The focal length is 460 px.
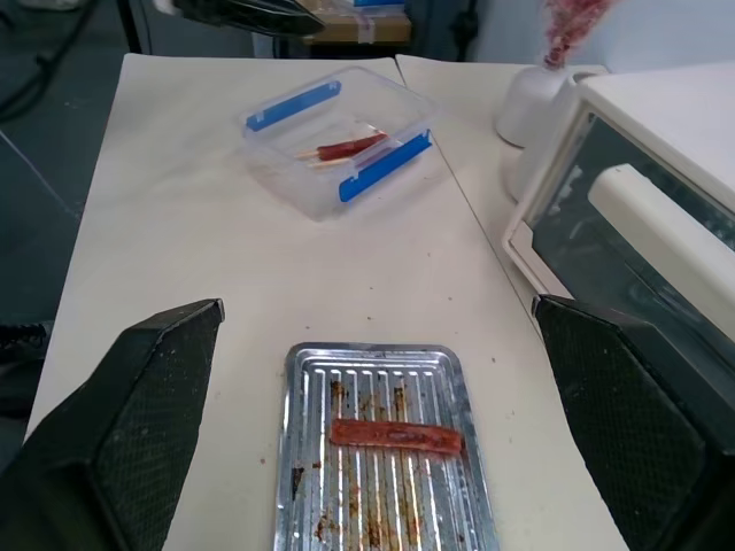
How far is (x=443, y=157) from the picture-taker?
58.2 cm

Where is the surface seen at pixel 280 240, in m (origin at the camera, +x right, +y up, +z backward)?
(-0.079, 0.035, -0.451)

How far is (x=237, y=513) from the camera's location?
11.21 inches

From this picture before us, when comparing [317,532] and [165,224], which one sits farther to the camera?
[165,224]

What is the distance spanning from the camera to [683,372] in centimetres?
6.5

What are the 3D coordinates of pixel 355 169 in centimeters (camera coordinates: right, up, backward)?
(-0.5, 10.7, -45.8)

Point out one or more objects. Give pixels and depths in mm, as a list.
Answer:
- sausage (395, 436): 317 mm

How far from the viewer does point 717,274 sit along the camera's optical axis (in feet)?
0.806

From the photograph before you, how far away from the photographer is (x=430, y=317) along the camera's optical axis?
0.407 meters

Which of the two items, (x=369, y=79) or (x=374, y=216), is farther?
(x=369, y=79)

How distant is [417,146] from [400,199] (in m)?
0.066

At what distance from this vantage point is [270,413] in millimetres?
331

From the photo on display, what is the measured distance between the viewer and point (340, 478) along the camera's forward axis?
304 mm

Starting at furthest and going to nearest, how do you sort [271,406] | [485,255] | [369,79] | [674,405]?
[369,79] > [485,255] > [271,406] > [674,405]

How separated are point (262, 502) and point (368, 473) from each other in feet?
0.233

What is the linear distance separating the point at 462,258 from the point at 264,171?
0.794ft

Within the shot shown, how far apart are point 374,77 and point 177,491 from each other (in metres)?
0.607

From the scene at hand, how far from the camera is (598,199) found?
300 millimetres
